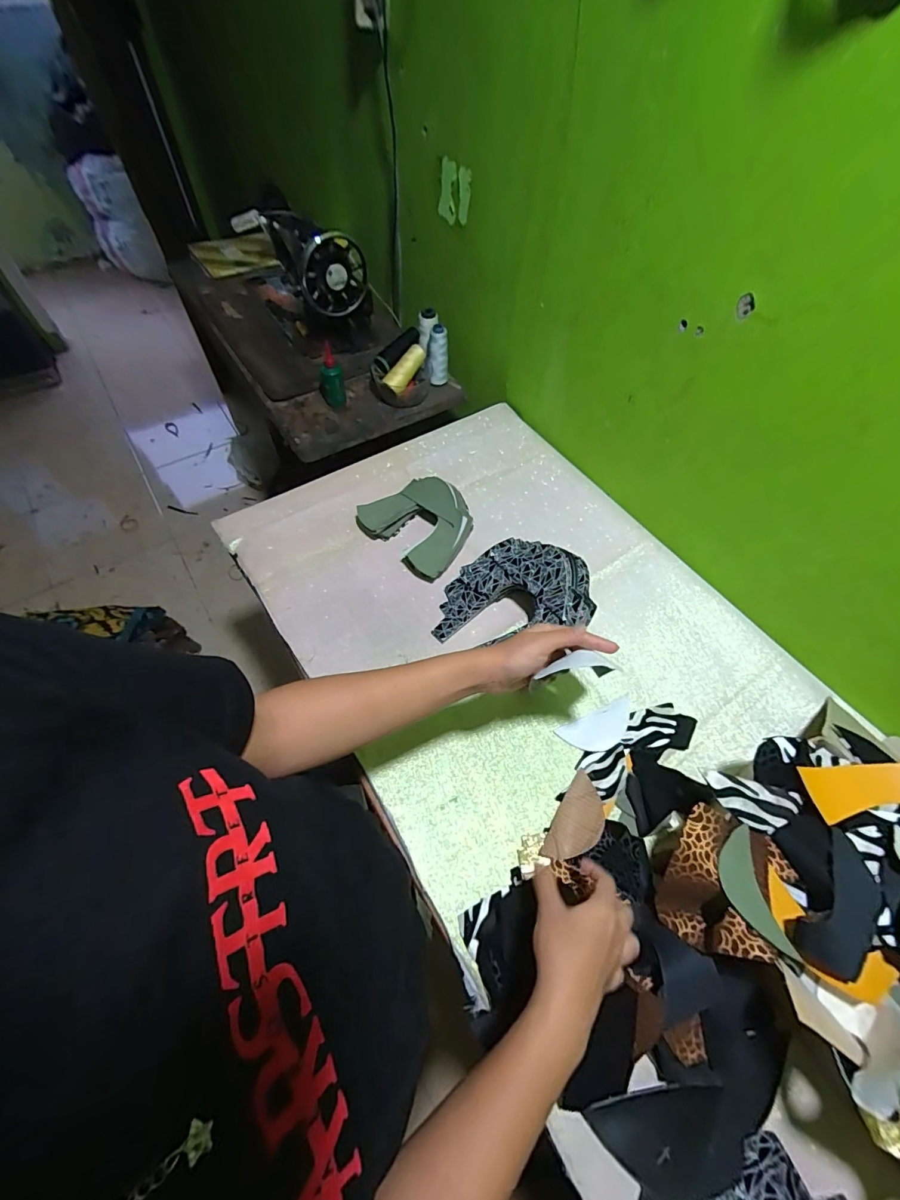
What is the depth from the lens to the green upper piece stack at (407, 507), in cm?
73.0
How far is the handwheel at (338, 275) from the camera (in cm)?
86.2
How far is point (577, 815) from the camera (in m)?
0.517
